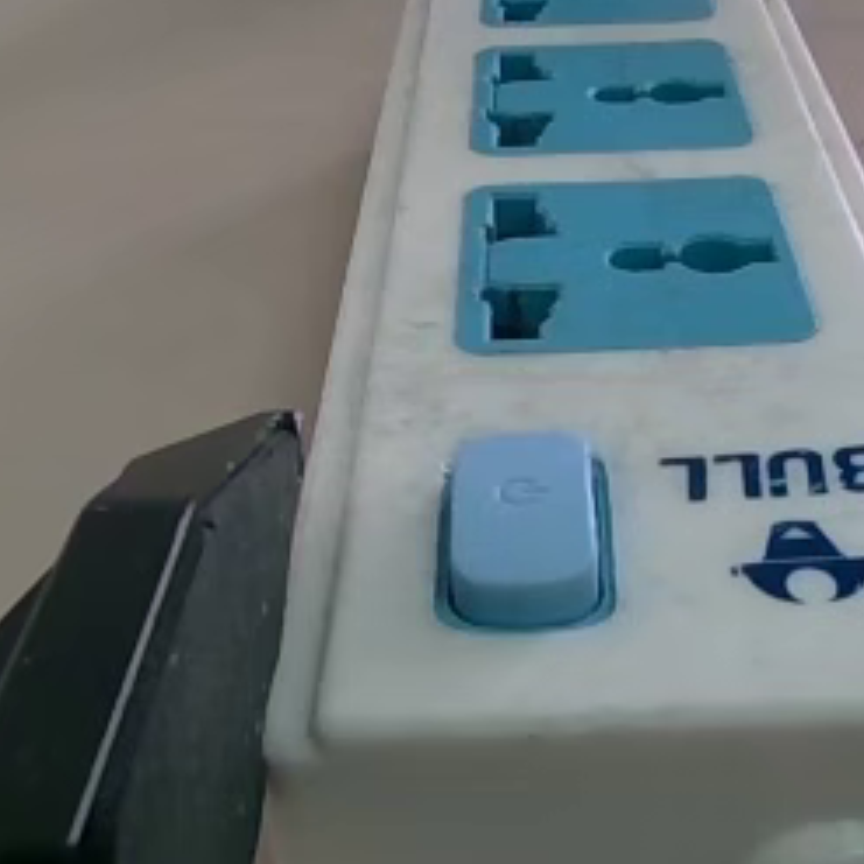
(1) how far away is the power strip located at (652, 554) from the camera in this shot
[millimeters] Number only.
Solution: 101
(2) What's the blue switch located at (529, 533)'s width in millimeters? Number only.
Solution: 13
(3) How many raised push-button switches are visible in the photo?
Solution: One switch
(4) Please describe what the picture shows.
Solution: A white power strip with blue sockets, a light-blue switch and dark-blue printed branding is seen up close, with a black gripper finger beside its left edge.
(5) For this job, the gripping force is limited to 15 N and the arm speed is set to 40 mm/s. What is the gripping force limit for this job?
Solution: The gripping force limit is 15 N.
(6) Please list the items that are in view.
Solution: Power strip, sockets, switch, printed logo, black gripper finger
